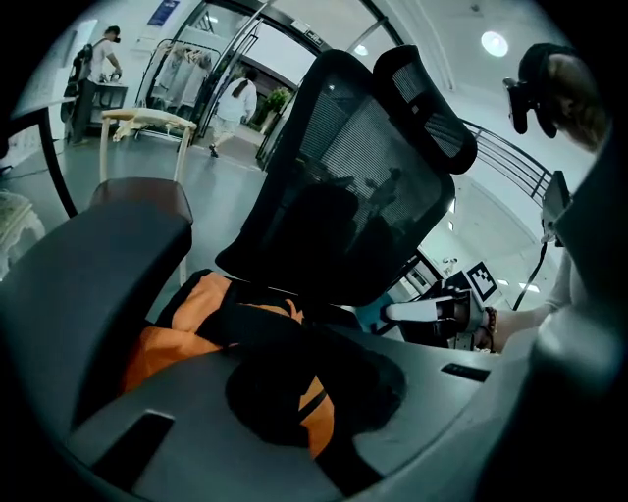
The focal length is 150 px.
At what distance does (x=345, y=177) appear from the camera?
0.886ft

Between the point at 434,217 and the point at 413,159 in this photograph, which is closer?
the point at 413,159

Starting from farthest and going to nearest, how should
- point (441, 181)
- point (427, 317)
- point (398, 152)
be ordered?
1. point (441, 181)
2. point (398, 152)
3. point (427, 317)

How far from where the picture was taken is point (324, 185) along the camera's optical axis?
0.861ft

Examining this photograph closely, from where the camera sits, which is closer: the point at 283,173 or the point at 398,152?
the point at 283,173

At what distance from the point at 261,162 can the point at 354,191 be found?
11.598 ft

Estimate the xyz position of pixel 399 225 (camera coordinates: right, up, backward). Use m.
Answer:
(0.230, 0.068, -0.363)

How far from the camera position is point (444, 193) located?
0.351 meters

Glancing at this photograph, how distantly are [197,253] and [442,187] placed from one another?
1.305 m

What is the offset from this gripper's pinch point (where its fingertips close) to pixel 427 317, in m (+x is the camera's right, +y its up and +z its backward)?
(0.162, -0.048, -0.070)

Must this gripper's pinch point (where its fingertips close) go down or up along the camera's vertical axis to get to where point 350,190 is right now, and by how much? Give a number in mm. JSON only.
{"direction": "up", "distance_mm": 175}

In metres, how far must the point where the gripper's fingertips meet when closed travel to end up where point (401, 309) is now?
0.155

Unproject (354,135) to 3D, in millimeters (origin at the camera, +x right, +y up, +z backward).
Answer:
(77, 217, -233)

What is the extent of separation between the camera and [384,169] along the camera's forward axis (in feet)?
0.941

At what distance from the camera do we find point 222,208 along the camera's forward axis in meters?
1.348

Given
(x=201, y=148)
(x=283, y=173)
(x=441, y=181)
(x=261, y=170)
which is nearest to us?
(x=283, y=173)

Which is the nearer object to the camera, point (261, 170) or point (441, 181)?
point (441, 181)

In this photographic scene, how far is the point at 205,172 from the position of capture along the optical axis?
5.146 feet

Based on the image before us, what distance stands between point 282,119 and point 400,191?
3431mm

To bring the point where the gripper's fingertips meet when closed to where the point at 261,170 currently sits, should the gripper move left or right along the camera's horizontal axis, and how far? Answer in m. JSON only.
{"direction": "left", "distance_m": 1.105}

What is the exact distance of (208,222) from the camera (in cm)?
111.0

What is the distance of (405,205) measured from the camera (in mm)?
345

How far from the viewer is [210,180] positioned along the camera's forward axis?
1515 mm

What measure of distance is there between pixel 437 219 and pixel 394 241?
17.7 centimetres

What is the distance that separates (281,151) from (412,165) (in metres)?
0.318

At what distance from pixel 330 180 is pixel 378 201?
132 mm

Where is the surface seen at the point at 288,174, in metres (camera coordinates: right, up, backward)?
(-0.043, 0.130, -0.234)
